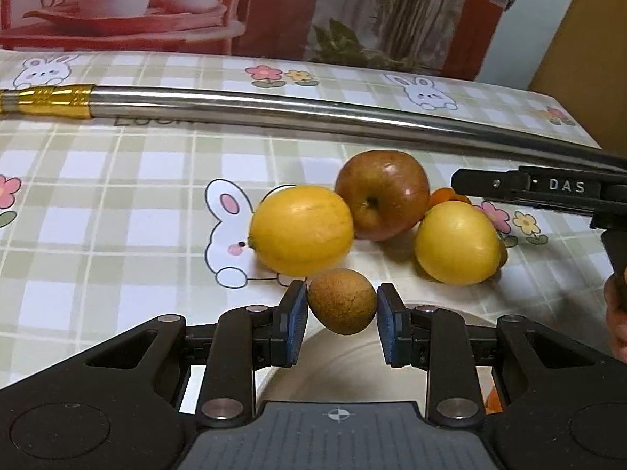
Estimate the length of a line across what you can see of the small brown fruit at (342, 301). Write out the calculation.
Physical size ≈ 2.5 cm
Edges: (342, 268), (342, 334)
Size in pixels = 334 − 268 = 66 px
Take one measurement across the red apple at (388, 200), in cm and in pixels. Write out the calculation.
Physical size ≈ 6.0 cm
Edges: (366, 151), (403, 233)
Size in pixels = √((403 − 366)² + (233 − 151)²) = 90 px
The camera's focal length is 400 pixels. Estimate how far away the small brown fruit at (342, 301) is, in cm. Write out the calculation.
Distance = focal length × physical size ÷ size in pixels = 400 × 2.5 ÷ 66 = 15.2 cm
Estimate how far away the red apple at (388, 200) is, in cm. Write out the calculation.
Distance = focal length × physical size ÷ size in pixels = 400 × 6.0 ÷ 90 = 26.7 cm
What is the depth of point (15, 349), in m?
0.16
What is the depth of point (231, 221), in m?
0.27
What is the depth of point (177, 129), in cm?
32.3
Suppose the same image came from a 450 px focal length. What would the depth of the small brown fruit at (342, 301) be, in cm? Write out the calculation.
Distance = focal length × physical size ÷ size in pixels = 450 × 2.5 ÷ 66 = 17.0 cm
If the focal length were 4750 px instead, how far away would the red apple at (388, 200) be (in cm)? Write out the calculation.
Distance = focal length × physical size ÷ size in pixels = 4750 × 6.0 ÷ 90 = 316.7 cm
